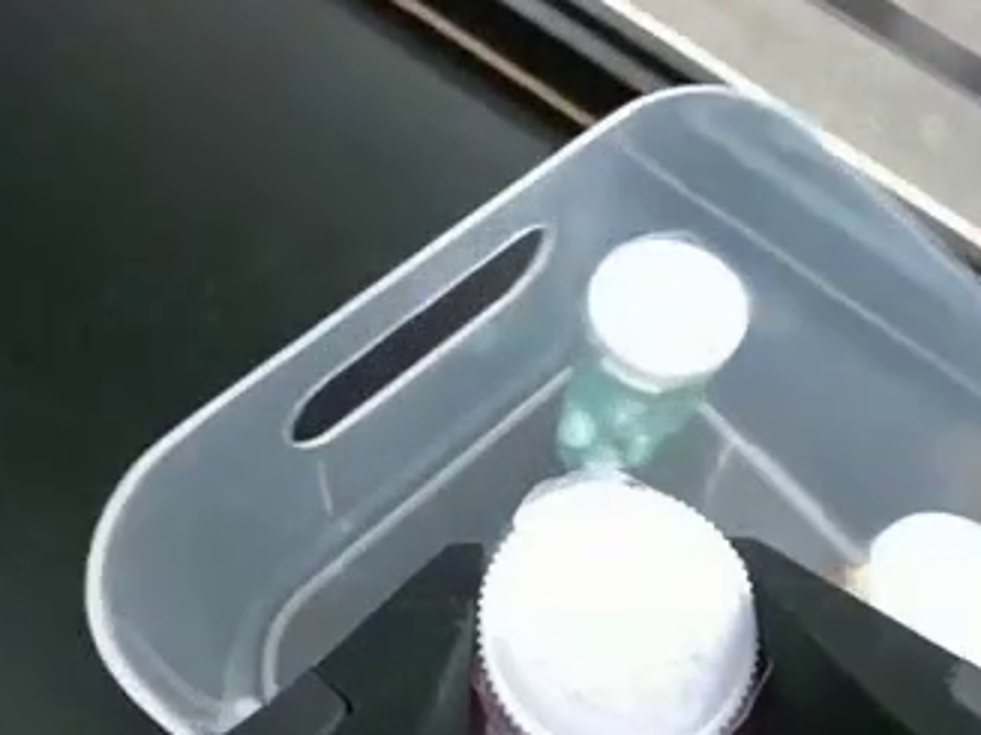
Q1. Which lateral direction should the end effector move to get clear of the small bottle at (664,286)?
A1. left

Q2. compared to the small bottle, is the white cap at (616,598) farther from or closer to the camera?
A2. closer

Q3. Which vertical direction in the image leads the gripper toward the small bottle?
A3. up

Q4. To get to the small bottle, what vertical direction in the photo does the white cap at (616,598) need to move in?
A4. up

